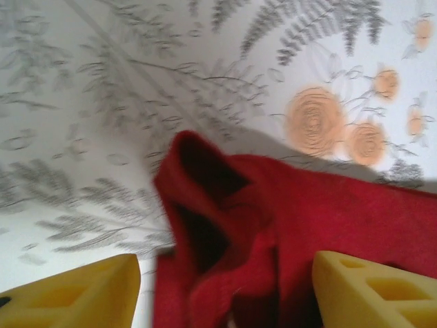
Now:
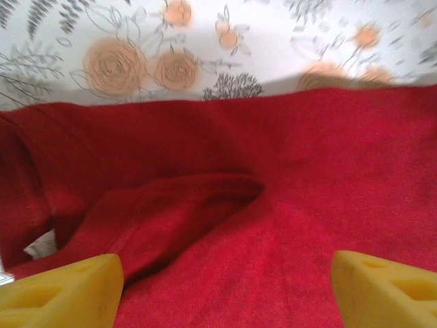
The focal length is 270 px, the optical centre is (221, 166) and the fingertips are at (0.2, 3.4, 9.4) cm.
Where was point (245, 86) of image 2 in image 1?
[412, 177]
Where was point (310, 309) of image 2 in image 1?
out of view
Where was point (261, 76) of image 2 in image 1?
[428, 171]
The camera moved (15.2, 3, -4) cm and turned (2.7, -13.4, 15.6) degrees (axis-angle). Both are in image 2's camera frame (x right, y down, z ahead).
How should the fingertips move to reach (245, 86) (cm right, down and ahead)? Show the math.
Match in image 1: (412, 177)
Lens distortion: small
With the camera's turn undone = (412, 177) rotated by (-2.7, 13.4, -15.6) degrees = (523, 120)
Disparity in x = 523 − 245 = 278 px
Pixels from centre = 523 − 221 = 302 px
Depth = (focal length × move right − pixels from centre × move ahead) ÷ disparity = (270 × 15.2 − 302 × (-4)) ÷ 278 = (4104 − (-1208)) ÷ 278 = 5312 ÷ 278 = 19.1 cm
Right of the camera = (x − centre x) × depth ÷ focal length = (245 − 221) × 19.1 ÷ 270 = 1.7 cm
Down from the camera = (y − centre y) × depth ÷ focal length = (86 − 166) × 19.1 ÷ 270 = -5.7 cm
From the fingertips = (right, down, depth) − fingertips = (1.7, -5.7, 19.1) − (0.2, 3.4, 9.4) = (1.5, -9.1, 9.7) cm
If I closed now, would that point be between the fingertips? no
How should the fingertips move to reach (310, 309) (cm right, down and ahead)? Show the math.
Match in image 1: out of view, so can't triangulate
Depth by eye ≈ 16.1 cm
Right of the camera ≈ 5.4 cm
Down from the camera ≈ 8.7 cm
From the fingertips = (right, down, depth) − fingertips = (5.4, 8.7, 16.1) − (0.2, 3.4, 9.4) = (5.2, 5.3, 6.7) cm
If I closed now, would that point be between the fingertips? no
